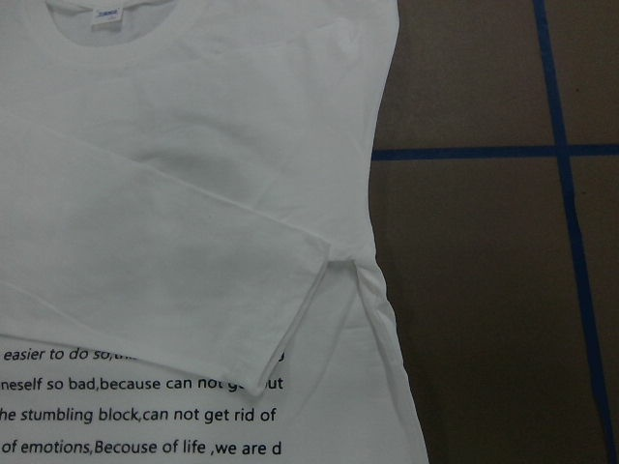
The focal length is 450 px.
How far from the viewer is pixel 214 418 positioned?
327 mm

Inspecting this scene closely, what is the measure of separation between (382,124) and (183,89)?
18.2 cm

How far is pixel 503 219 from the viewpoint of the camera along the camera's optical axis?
0.357m

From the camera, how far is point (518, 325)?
335mm

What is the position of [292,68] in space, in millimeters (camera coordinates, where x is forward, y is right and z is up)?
(405, -16, 147)

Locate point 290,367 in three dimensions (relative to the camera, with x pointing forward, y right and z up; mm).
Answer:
(333, -15, -102)

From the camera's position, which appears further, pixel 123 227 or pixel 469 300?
pixel 123 227

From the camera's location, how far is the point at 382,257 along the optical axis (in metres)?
0.355

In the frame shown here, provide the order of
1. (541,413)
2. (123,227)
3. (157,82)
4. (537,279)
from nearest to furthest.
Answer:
1. (541,413)
2. (537,279)
3. (123,227)
4. (157,82)

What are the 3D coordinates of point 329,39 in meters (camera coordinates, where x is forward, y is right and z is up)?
(0.411, 0.017, 0.176)

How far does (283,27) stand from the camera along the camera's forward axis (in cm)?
41.8

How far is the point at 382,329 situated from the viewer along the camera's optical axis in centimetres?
33.0

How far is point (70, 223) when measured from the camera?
0.373 metres

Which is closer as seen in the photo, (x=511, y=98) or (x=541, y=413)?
(x=541, y=413)

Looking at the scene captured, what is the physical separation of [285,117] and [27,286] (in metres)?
0.254

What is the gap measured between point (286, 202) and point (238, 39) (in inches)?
6.68

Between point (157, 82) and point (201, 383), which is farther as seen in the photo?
point (157, 82)

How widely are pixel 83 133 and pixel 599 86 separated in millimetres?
453

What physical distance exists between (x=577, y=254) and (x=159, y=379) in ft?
1.097

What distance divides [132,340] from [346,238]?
183 mm

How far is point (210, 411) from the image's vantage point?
329mm

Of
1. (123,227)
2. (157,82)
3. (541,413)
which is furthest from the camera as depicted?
(157,82)

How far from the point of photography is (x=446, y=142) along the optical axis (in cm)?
37.9
